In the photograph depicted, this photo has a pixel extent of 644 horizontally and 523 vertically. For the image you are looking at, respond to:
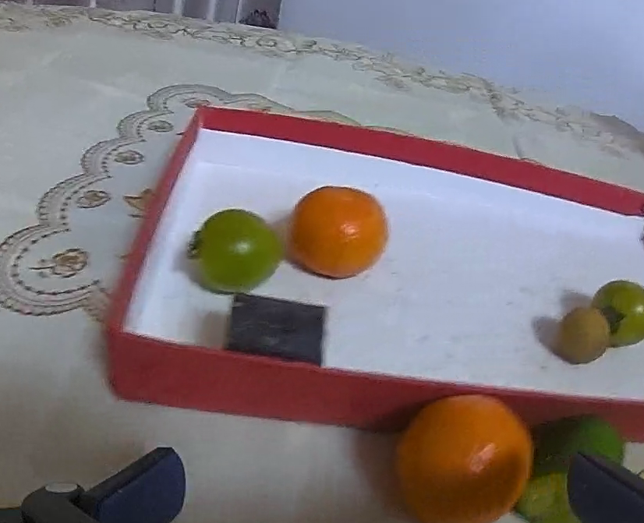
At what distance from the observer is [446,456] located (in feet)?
0.513

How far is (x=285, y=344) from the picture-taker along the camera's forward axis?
0.183m

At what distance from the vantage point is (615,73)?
3.276 ft

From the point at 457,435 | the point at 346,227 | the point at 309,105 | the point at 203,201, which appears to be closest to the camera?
the point at 457,435

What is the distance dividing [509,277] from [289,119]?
0.491ft

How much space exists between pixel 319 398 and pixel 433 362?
0.068 metres

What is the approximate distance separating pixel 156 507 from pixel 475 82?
1.944 feet

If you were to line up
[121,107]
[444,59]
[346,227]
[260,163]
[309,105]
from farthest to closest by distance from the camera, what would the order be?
1. [444,59]
2. [309,105]
3. [121,107]
4. [260,163]
5. [346,227]

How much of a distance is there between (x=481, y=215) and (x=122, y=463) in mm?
251

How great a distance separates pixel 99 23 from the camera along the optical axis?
54.6 cm

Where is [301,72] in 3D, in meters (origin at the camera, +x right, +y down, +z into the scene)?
(-0.020, -0.168, 0.500)

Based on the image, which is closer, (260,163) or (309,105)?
(260,163)

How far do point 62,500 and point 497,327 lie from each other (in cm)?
21.5

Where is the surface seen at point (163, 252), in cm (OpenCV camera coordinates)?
(-7.1, -0.5, 25.5)

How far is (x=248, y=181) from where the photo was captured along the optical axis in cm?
32.1

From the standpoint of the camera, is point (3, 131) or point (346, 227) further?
point (3, 131)

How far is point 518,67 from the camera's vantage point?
1.087 m

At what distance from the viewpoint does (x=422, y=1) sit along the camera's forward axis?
1.120 metres

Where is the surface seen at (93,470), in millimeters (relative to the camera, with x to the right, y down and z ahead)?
(-73, 64, 164)

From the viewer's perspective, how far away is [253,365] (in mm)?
174

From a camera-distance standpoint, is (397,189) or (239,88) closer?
(397,189)

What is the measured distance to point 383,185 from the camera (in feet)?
1.120

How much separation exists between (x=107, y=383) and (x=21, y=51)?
0.401 meters
